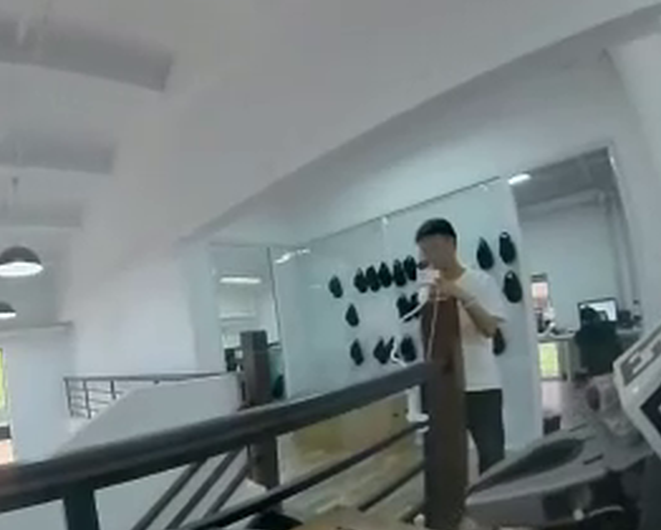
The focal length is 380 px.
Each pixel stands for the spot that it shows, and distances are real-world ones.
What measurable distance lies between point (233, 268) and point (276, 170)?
7.205 ft

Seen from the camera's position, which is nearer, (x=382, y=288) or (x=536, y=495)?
(x=536, y=495)

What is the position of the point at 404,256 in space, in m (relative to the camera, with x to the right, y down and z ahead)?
(0.765, -0.096, 4.143)

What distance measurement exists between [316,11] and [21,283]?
17.703 ft

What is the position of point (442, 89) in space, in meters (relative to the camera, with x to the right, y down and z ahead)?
(0.566, -0.844, 1.911)

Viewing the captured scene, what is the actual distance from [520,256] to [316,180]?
195.8 cm

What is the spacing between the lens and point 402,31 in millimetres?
2024

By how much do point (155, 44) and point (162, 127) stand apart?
77.1cm

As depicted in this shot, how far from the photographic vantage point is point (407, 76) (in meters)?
2.02

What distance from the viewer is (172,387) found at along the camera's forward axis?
88.50 inches

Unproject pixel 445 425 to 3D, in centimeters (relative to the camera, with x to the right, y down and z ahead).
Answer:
(55.3, 69.8, 169.8)

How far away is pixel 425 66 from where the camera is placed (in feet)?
6.43

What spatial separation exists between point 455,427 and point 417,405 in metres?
0.32

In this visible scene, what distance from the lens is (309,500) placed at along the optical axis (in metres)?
2.49

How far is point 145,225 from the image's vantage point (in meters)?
3.60

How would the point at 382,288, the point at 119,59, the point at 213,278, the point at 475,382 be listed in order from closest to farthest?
1. the point at 475,382
2. the point at 119,59
3. the point at 213,278
4. the point at 382,288

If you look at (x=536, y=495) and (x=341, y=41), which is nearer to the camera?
(x=536, y=495)

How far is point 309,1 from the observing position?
2.40m

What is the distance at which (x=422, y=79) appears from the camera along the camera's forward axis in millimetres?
1971

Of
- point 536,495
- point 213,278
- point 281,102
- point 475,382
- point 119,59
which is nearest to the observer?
point 536,495

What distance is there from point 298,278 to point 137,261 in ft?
6.57

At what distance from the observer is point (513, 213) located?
3541mm
